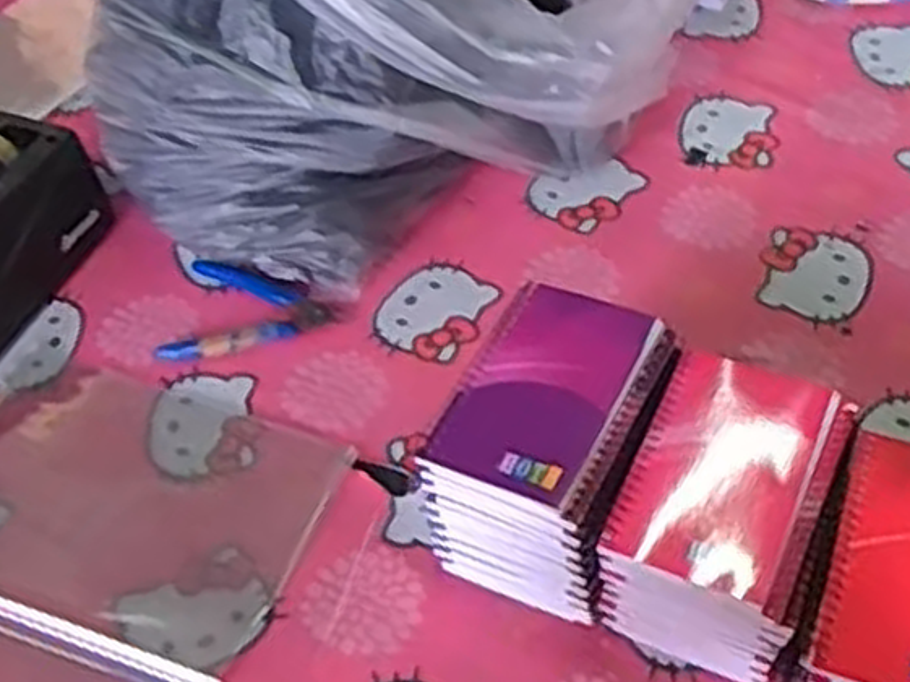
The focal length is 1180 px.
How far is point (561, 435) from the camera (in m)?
0.59
